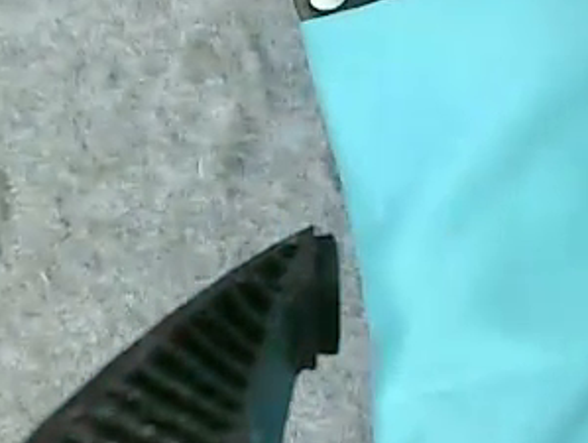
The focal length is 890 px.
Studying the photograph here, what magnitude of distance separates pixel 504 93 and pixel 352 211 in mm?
53

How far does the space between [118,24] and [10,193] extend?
0.069m

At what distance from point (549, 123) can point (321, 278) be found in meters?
0.105

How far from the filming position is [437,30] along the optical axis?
0.216 metres

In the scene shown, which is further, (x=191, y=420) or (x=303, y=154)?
(x=303, y=154)

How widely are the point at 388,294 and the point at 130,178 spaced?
4.55 inches

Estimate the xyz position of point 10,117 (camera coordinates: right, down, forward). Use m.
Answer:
(-0.096, -0.036, 0.315)

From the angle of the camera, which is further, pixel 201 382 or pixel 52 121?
pixel 52 121

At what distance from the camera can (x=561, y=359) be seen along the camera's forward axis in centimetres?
21.6

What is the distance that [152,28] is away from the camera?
0.987 ft

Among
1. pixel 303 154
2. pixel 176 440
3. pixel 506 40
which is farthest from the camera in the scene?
pixel 303 154

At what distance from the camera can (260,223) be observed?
0.301 m

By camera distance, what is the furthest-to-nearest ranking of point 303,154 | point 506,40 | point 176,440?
point 303,154, point 506,40, point 176,440

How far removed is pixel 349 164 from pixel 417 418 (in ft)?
0.221

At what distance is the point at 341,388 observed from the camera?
11.95 inches

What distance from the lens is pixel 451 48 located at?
21.5cm

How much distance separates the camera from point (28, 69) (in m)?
0.312

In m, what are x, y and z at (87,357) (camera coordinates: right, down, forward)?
(-0.069, 0.045, 0.321)

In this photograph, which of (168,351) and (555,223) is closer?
(168,351)

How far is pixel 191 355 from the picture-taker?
0.352 ft

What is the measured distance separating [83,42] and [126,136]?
0.114 ft

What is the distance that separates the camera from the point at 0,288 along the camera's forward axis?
12.76 inches

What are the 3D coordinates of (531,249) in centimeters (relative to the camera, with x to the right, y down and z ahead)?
(5.8, 0.7, 21.5)
